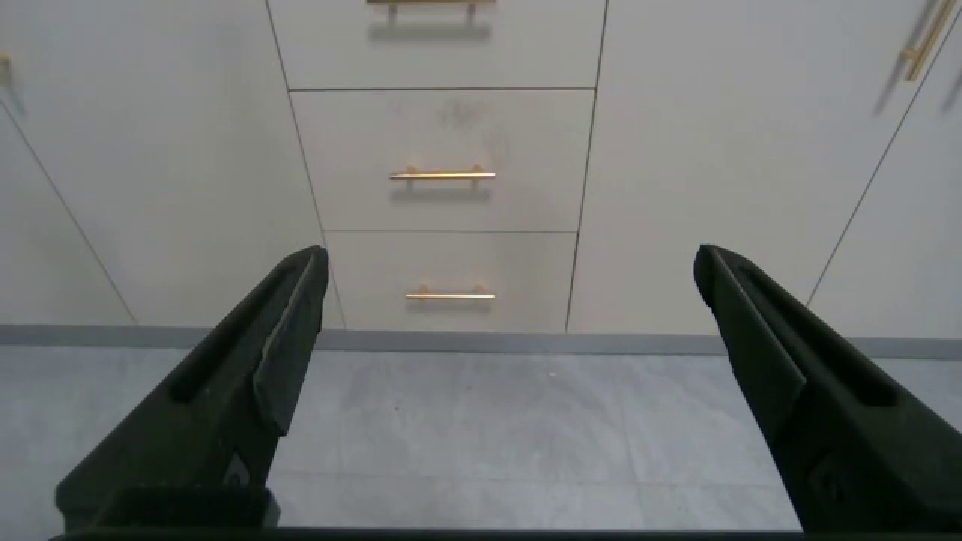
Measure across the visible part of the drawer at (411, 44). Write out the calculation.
True size ≈ 40.8 cm
Endpoints: (278, 44), (600, 44)
Size in the image = 600 − 278 = 322 px
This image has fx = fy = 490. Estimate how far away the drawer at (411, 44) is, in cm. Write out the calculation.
Depth = focal length × true size ÷ size in the image = 490 × 40.8 ÷ 322 = 62.1 cm
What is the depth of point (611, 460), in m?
0.82
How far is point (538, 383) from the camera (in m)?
0.93
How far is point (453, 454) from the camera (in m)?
0.84
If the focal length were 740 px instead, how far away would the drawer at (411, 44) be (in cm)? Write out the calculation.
Depth = focal length × true size ÷ size in the image = 740 × 40.8 ÷ 322 = 93.8 cm
